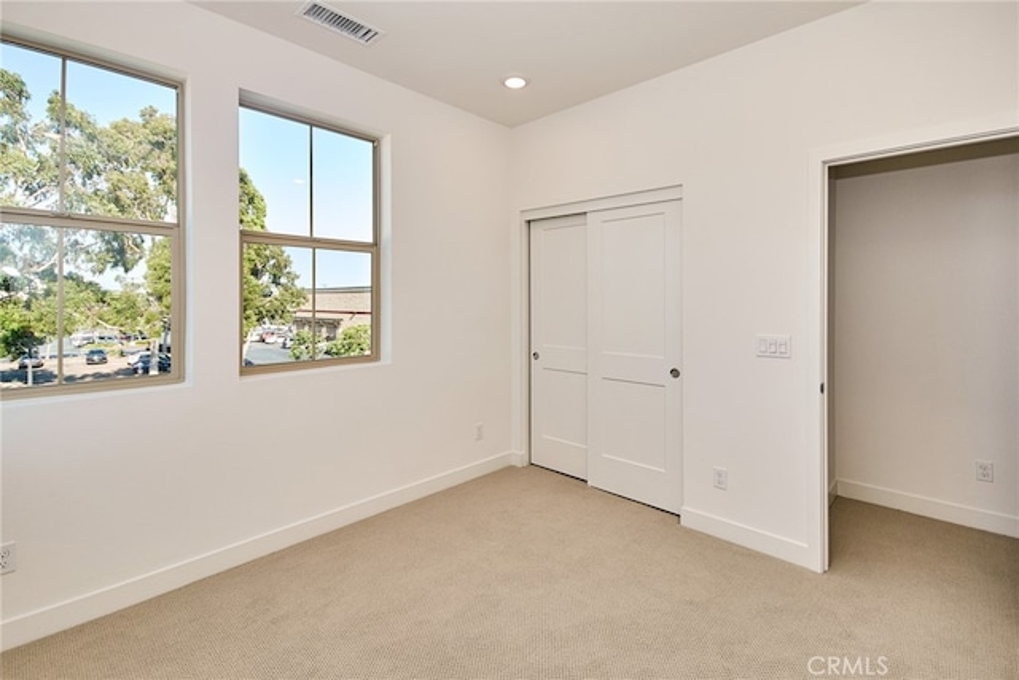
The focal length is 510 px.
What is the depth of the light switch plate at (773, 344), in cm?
273.4
